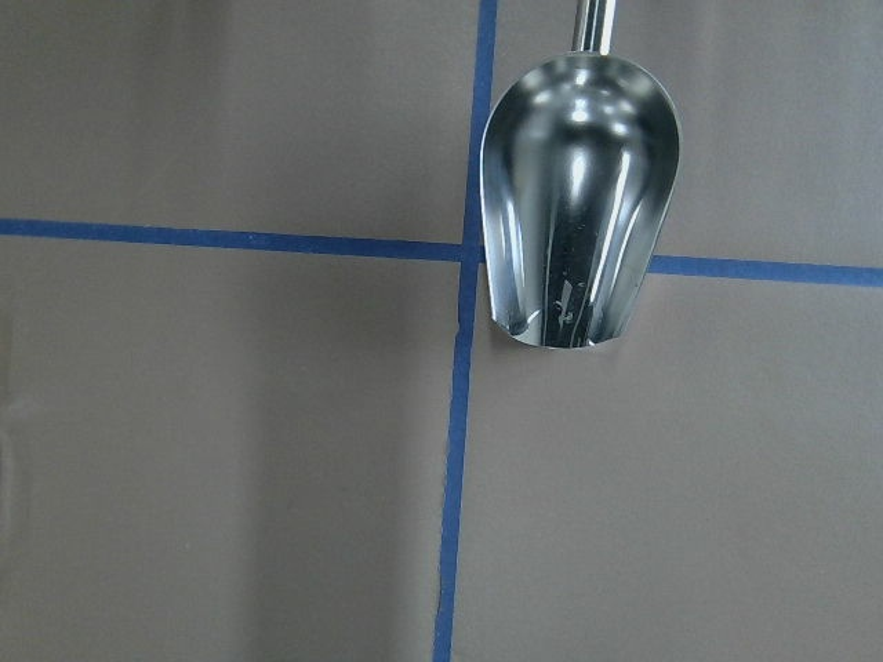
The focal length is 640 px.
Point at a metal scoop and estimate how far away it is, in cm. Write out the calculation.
Pixel: (581, 145)
Edge pixels: (482, 173), (675, 173)
Size in the image = 675 − 482 = 193 px
Actual size ≈ 9.4 cm
Depth = focal length × actual size / size in the image = 640 × 9.4 / 193 = 31.2 cm
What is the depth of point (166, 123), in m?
0.37
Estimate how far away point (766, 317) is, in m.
0.35
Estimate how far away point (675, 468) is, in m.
0.35
